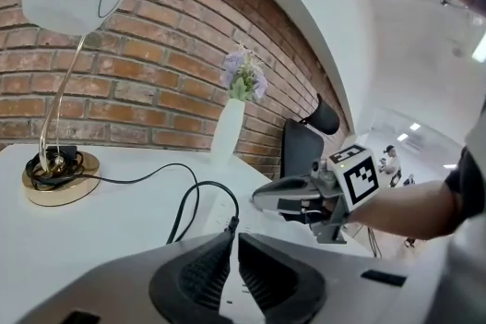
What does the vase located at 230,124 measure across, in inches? roughly 2.7in
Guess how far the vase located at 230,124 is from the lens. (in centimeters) roughly 38.9cm
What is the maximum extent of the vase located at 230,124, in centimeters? roughly 20.5cm
